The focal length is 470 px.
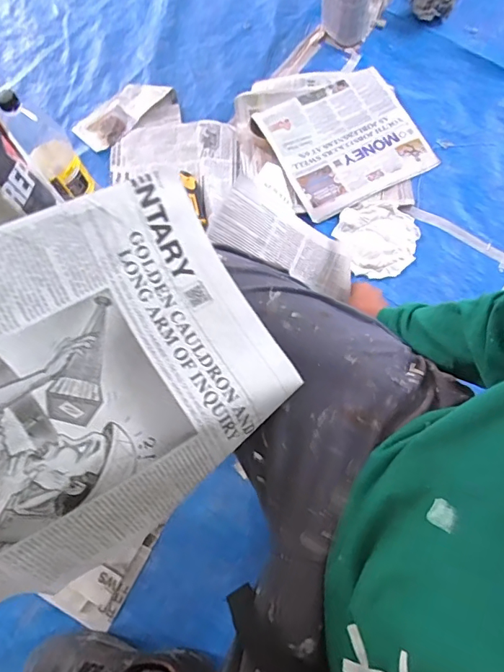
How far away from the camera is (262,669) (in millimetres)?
377

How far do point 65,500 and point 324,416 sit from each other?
0.758ft

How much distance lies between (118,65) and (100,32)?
0.452 feet

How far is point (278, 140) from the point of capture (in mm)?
1008

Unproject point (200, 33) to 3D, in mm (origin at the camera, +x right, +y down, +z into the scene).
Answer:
(-124, -755, 1186)

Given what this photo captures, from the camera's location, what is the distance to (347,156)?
39.56 inches

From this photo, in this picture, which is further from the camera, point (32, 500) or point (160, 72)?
point (160, 72)

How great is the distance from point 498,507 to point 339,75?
3.554 ft

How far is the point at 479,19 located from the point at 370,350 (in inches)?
41.48

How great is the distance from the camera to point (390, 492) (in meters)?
0.35

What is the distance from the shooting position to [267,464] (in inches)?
18.31

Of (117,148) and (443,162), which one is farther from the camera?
(117,148)

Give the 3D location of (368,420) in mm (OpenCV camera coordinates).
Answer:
(115, 82, 457)

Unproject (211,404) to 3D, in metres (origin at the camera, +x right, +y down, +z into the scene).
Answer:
(-0.034, 0.060, 0.429)

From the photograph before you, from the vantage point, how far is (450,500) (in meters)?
0.30

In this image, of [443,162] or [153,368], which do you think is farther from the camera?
[443,162]

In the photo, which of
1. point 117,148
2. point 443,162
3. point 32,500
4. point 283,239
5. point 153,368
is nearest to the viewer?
point 32,500

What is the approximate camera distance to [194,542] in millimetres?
796

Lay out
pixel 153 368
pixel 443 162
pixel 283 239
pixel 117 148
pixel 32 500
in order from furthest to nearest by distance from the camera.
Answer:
pixel 117 148 → pixel 443 162 → pixel 283 239 → pixel 153 368 → pixel 32 500

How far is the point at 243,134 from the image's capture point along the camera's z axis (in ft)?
3.41

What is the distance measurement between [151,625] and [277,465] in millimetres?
493

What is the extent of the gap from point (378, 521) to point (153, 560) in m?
0.56

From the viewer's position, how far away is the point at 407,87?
1.06m
